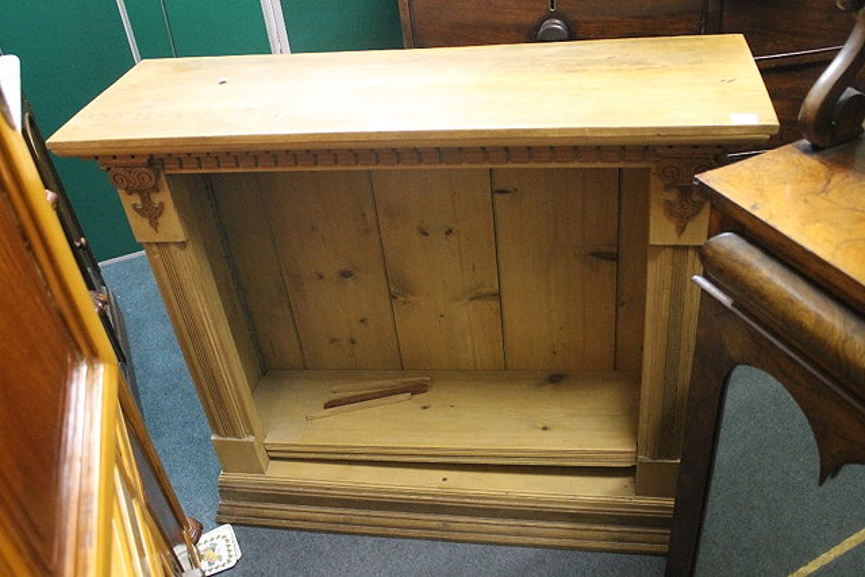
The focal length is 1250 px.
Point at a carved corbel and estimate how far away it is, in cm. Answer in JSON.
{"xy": [683, 189], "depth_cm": 188.5}
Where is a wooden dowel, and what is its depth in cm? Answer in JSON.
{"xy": [357, 406], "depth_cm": 241.0}
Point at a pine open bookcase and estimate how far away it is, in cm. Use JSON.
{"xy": [434, 273], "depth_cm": 229.1}
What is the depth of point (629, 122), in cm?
182.8
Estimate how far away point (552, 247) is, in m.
2.214
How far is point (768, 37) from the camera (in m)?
2.428
